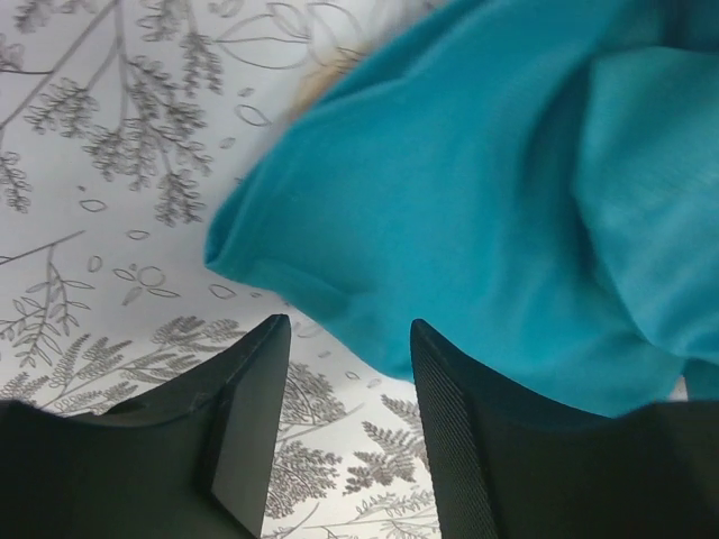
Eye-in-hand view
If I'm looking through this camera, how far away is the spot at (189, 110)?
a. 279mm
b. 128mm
b.
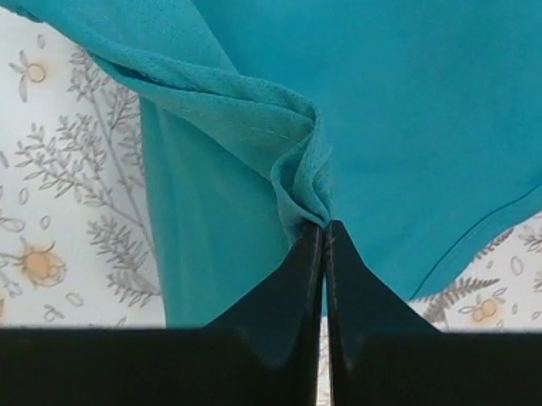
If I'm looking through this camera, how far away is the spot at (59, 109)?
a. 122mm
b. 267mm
b.
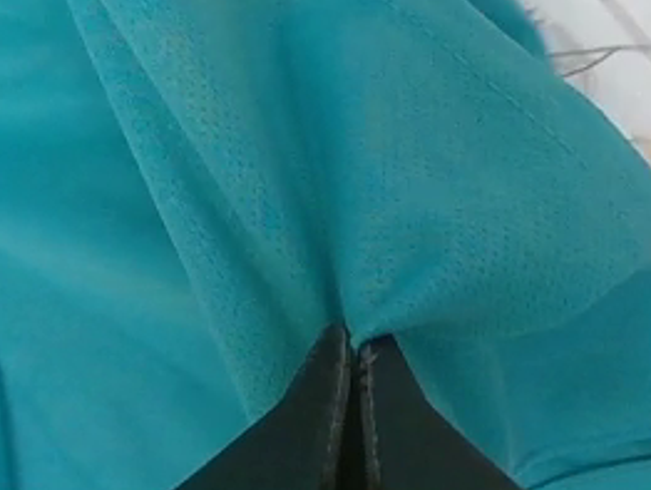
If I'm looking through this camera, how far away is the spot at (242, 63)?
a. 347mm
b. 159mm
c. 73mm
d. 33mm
b.
